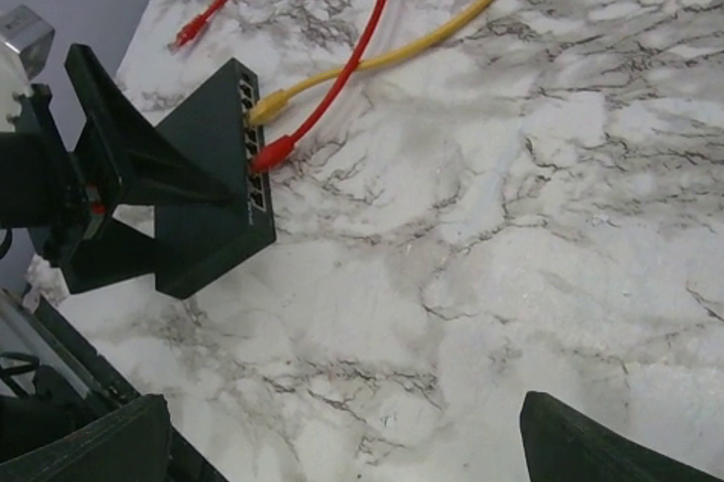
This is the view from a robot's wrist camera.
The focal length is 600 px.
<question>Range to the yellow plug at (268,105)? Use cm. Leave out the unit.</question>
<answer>42</answer>
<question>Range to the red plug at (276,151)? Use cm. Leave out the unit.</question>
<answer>40</answer>
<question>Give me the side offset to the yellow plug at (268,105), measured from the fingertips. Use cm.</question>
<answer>left 6</answer>
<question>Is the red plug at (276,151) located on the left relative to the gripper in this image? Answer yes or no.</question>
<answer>yes</answer>
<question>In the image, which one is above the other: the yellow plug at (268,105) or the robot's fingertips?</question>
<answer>the yellow plug at (268,105)</answer>
